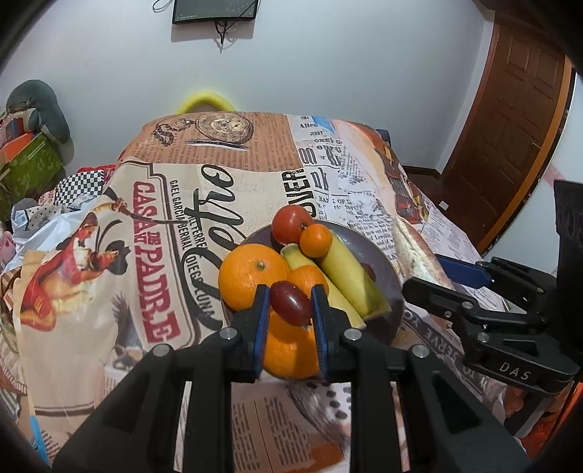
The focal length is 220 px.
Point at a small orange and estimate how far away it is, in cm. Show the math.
Pixel: (251, 265)
Opposite edges: (221, 294), (276, 251)
Size in pixels = sqrt((276 - 221)^2 + (294 - 251)^2) = 70 px
True size: about 6.1 cm
Distance = focal length * true size / size in pixels = 220 * 6.1 / 70 = 19.2 cm
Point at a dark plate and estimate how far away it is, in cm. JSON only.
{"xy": [383, 327], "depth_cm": 20.2}
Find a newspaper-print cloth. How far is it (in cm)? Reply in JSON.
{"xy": [130, 283], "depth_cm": 18.7}
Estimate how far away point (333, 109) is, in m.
1.213
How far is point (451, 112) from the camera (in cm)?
138.8
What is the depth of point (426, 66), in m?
1.041
